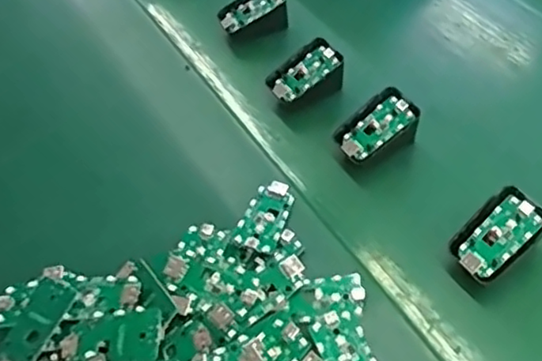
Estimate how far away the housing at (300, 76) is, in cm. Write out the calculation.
Endpoints: (279, 102), (339, 53)
Actual size: about 7.1 cm
Apparent size = sqrt((339 - 279)^2 + (102 - 53)^2) = 77 px
Focal length: about 600 px
Distance = focal length * actual size / apparent size = 600 * 7.1 / 77 = 55.3 cm
